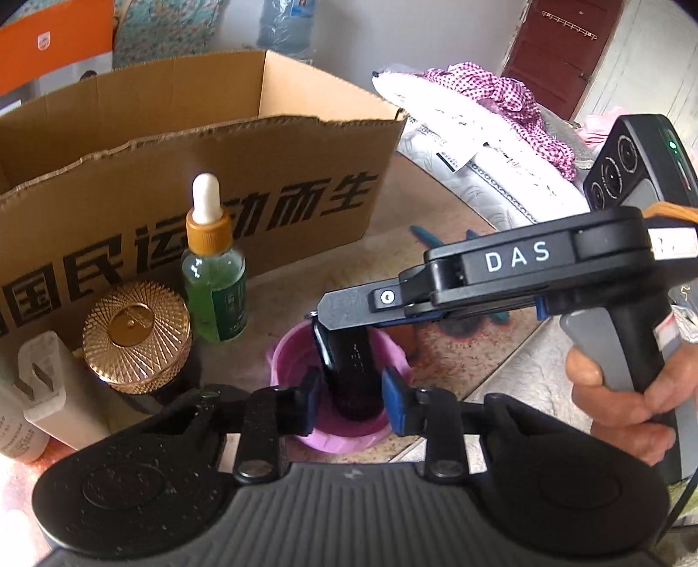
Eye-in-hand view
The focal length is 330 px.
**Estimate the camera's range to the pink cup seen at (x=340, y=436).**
13 cm

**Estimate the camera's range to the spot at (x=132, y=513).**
4 cm

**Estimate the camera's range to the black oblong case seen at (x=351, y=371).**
15 cm

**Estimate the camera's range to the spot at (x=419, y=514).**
5 cm

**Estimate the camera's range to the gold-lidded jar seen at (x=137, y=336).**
13 cm

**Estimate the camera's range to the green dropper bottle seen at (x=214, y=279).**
15 cm

